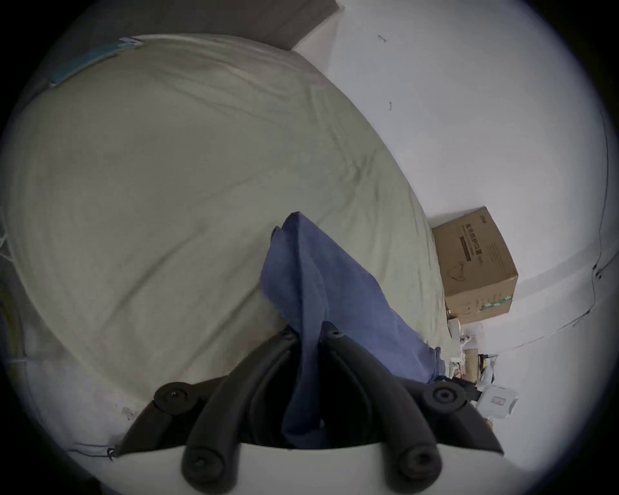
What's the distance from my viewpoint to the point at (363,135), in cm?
55.9 centimeters.
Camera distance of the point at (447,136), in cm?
72.2 centimeters.
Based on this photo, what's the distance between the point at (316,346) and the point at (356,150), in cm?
45.8 centimeters.
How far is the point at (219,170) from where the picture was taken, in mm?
134 millimeters.
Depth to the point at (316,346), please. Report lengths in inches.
3.5 inches.
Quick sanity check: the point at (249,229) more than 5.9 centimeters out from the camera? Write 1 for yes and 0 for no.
1
